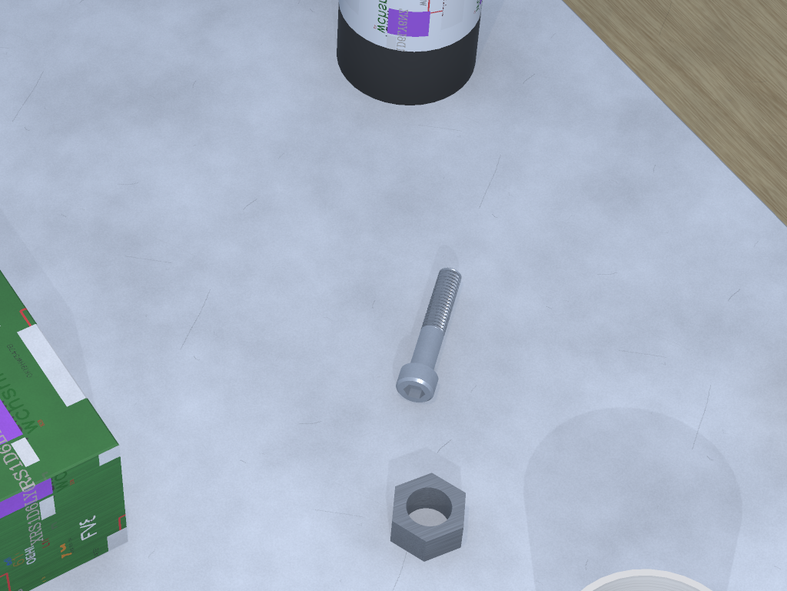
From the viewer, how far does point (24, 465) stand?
87.9cm

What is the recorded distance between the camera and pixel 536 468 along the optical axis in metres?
0.985

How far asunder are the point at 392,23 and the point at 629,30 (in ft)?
4.881

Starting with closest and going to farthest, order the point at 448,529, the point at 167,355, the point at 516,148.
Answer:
the point at 448,529, the point at 167,355, the point at 516,148

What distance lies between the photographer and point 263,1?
1.174 m

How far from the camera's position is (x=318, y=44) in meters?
1.154

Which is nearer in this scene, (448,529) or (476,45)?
(448,529)

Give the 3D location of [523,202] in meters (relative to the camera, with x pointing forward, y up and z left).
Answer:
(1.089, 0.048, -0.067)

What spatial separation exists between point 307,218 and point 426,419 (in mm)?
137

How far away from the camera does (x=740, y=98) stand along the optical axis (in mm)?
2471

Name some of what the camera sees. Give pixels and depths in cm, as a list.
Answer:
- nut (428, 498): 96.1 cm

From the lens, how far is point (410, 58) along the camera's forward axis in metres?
1.102

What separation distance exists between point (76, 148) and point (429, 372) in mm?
237

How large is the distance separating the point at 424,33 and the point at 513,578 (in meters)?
0.299

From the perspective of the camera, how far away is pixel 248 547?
950 millimetres

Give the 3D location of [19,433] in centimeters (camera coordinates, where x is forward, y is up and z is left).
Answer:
(89.0, -5.8, 15.7)

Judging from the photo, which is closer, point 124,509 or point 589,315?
point 124,509

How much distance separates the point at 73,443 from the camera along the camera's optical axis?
88.8cm
